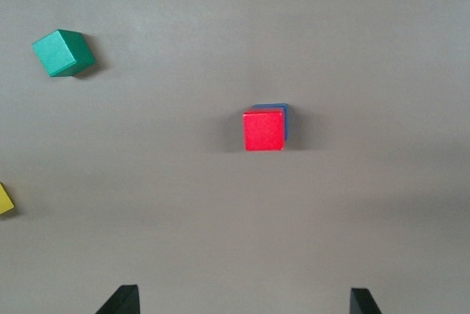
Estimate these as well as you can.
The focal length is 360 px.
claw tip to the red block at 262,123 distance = 29.9 centimeters
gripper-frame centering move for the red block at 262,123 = right by 0.2 centimeters / up by 7.9 centimeters
